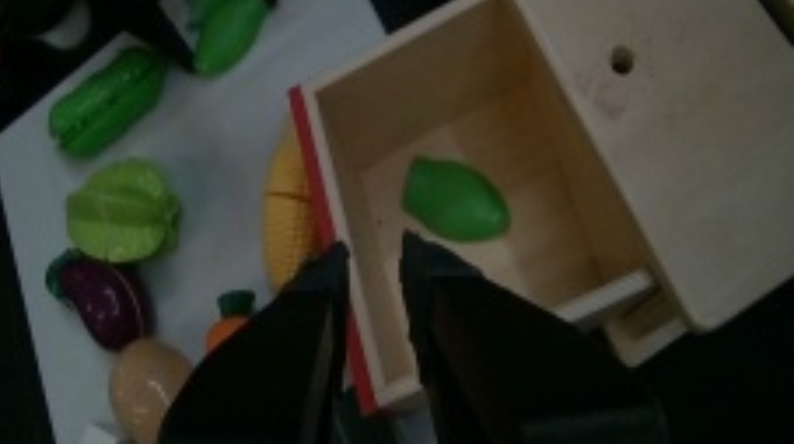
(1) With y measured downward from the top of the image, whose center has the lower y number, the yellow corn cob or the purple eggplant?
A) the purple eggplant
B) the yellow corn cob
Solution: B) the yellow corn cob
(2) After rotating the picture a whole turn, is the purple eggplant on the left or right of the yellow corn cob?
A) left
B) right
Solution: A) left
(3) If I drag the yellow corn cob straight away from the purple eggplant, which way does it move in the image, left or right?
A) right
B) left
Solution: A) right
